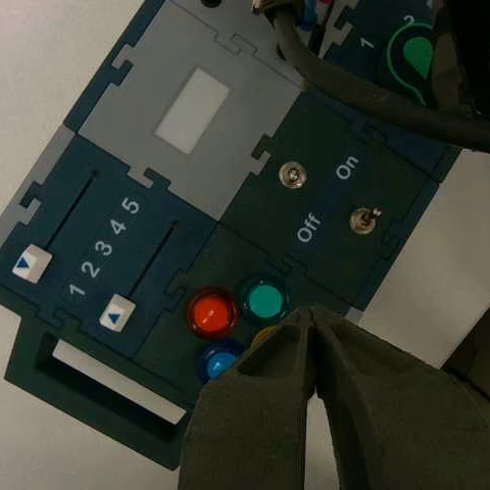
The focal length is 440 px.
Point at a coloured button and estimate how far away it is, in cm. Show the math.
Pixel: (213, 313)
Edges: (187, 314), (239, 314)
Size in pixels = 239 - 187 = 52 px
Real size ~ 3.1 cm
Depth = focal length * real size / size in pixels = 440 * 3.1 / 52 = 26.2 cm
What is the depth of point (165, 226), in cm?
27.1
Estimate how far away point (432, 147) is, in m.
0.290
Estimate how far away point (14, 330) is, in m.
0.345
